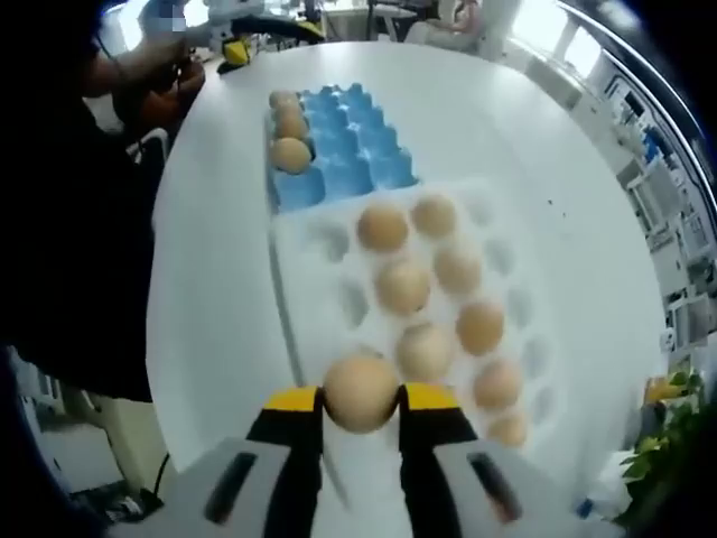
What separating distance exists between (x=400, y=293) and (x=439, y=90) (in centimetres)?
44.7

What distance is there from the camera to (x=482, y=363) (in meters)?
0.162

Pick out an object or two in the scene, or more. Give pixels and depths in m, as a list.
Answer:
- white tray [324, 240]: 0.192 m
- blue egg tray [364, 157]: 0.218 m
- brown egg [360, 391]: 0.096 m

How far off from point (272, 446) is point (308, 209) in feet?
0.604

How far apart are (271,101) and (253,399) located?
36.6 cm

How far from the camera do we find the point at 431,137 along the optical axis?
28.5cm

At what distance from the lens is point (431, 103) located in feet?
1.054

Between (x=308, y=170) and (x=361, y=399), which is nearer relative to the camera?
(x=361, y=399)

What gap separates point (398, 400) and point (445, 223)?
0.148m

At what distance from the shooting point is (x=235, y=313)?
19.9cm

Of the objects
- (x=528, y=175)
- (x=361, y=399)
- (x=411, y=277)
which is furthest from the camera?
(x=528, y=175)

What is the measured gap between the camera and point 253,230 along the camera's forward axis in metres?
0.226

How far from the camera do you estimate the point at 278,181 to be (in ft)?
0.688

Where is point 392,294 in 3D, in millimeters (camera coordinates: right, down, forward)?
(23, 13, 171)

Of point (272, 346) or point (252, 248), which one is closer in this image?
point (272, 346)

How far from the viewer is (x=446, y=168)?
0.266 m

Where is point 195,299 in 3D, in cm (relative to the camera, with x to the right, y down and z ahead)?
(-17.3, 2.4, 20.0)

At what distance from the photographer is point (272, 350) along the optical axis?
0.191m
